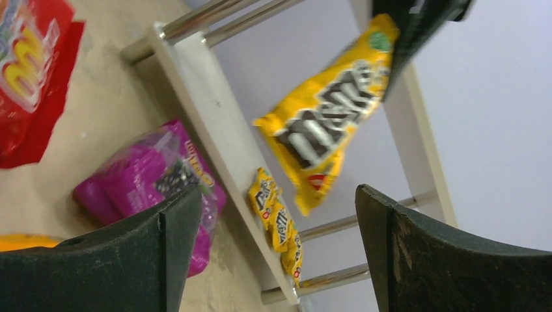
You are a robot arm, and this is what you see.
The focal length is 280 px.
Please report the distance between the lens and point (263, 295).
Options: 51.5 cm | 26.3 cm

51.5 cm

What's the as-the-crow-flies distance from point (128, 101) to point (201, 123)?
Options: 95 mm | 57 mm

95 mm

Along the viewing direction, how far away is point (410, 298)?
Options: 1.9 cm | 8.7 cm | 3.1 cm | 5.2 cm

8.7 cm

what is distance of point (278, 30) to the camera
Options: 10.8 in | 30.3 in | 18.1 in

30.3 in

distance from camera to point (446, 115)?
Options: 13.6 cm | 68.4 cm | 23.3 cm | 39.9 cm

68.4 cm

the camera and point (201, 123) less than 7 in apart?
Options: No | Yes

No

